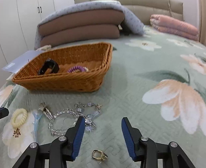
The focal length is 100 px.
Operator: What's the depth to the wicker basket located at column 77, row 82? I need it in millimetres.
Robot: roughly 187 mm
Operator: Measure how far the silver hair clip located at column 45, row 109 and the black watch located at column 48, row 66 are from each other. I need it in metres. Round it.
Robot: roughly 0.14 m
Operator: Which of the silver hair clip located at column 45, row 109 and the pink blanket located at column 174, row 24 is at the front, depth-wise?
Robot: the silver hair clip
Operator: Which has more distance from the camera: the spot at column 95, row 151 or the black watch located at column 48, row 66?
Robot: the black watch located at column 48, row 66
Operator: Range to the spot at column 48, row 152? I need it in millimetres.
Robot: roughly 57 mm
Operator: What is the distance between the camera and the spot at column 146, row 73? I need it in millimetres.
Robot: roughly 259 mm
